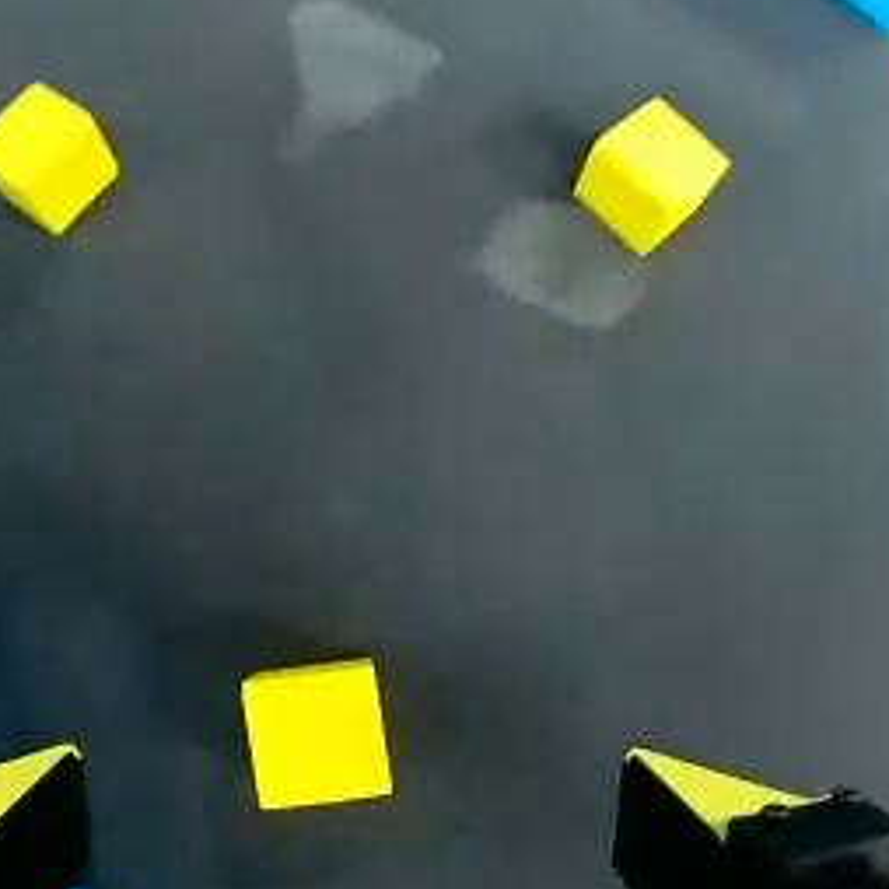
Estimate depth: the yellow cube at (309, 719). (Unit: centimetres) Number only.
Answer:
15.8
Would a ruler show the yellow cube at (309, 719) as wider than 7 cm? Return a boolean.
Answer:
False
